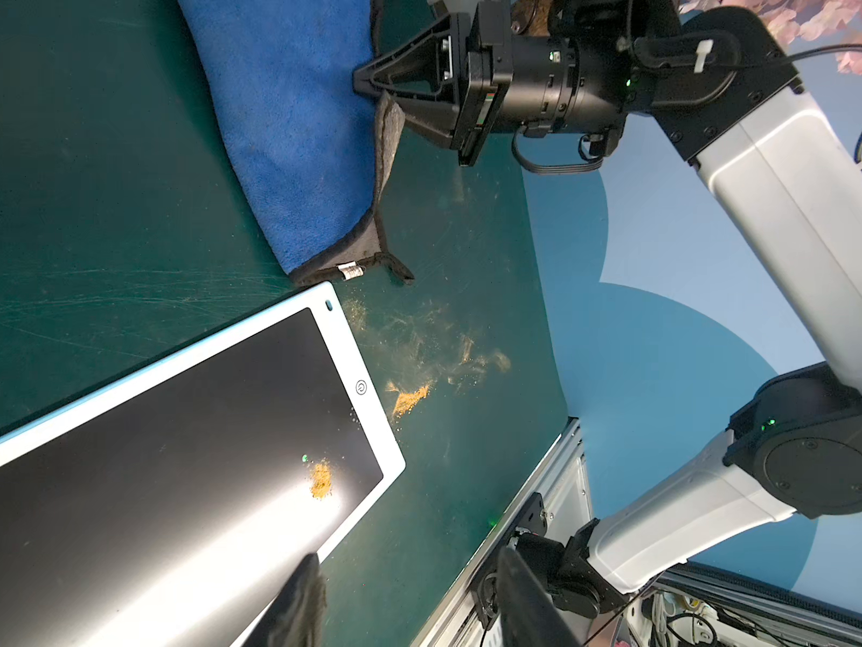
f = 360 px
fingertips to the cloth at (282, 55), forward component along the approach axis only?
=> 0.246 m.
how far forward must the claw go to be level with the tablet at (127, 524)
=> 0.079 m.
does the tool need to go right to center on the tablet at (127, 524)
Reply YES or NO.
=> NO.
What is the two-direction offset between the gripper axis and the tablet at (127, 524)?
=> 0.162 m to the left / 0.091 m down.
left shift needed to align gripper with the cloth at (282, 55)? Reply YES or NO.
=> YES.
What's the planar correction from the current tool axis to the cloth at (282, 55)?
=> 0.089 m to the left / 0.142 m up.
